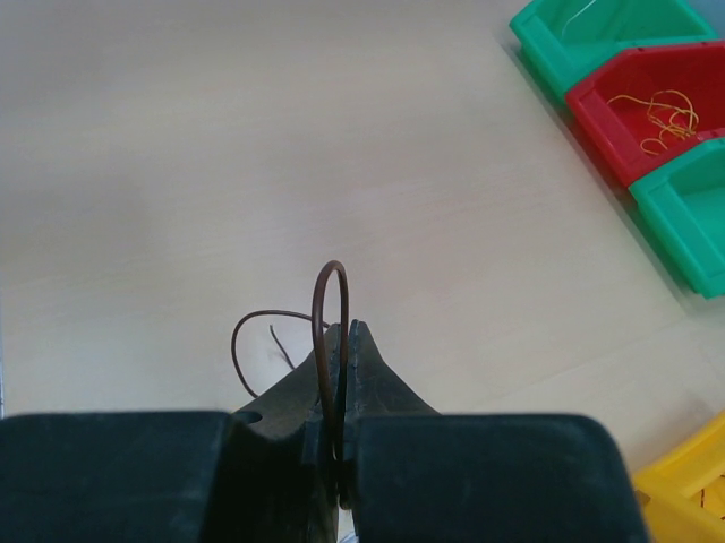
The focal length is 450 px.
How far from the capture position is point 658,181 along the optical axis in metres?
0.40

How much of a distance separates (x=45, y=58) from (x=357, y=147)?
0.30 meters

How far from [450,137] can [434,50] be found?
5.31 inches

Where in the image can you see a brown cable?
[317,313]

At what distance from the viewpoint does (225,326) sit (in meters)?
0.31

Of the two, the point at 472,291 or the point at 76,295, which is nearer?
the point at 76,295

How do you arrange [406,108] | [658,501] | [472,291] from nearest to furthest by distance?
[658,501]
[472,291]
[406,108]

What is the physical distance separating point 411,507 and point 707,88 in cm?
62.6

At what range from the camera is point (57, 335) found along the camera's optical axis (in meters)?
0.29

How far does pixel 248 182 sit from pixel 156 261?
3.92 inches

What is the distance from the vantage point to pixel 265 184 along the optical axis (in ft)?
1.24

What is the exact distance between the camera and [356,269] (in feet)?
1.16

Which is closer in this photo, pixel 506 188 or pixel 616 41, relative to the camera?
pixel 506 188

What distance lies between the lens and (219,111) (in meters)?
0.41

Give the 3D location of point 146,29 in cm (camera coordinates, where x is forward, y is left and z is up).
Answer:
(44.5, 21.9, 24.6)

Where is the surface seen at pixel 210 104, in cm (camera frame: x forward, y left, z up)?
(41.0, 14.2, 15.7)

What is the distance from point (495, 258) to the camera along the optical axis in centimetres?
38.2

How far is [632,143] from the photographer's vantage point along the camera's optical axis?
415mm
